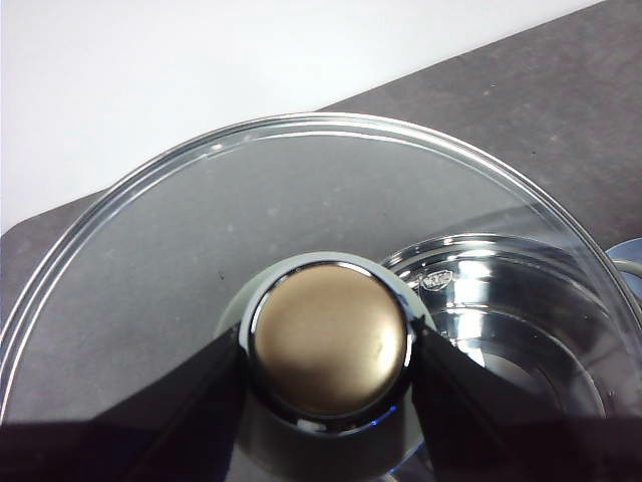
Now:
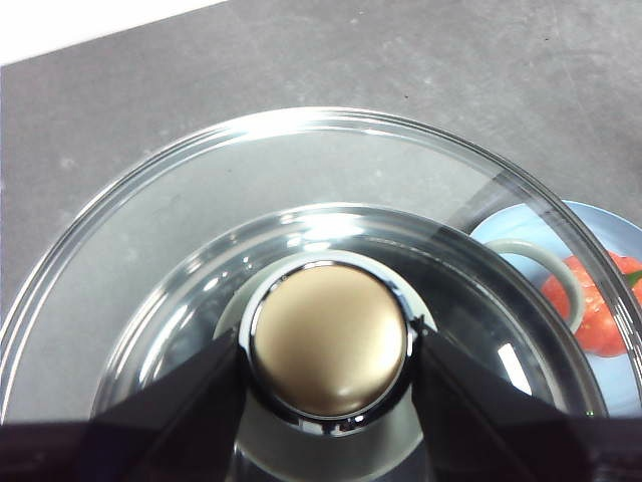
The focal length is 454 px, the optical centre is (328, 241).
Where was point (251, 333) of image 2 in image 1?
moved
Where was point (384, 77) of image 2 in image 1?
[513, 137]
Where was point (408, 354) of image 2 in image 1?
moved
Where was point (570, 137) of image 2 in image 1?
out of view
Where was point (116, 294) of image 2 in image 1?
hidden
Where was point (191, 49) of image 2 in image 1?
hidden
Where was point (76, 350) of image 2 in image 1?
hidden
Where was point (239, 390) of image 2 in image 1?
on the gripper
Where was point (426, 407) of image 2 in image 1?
on the gripper
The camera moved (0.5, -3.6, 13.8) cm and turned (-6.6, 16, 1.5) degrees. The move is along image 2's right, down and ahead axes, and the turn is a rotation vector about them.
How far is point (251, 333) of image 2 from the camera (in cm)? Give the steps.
Same point in image 1: it moved, so can't triangulate
Depth by eye: about 11.1 cm
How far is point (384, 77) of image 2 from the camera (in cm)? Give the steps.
Same point in image 1: (513, 137)
Lens distortion: small
With the camera's turn undone = (513, 137) rotated by (6.6, -16, -1.5) degrees = (377, 86)
Disparity in y = 86 - 77 = 9 px, too small to triangulate
Depth by eye: about 55.5 cm
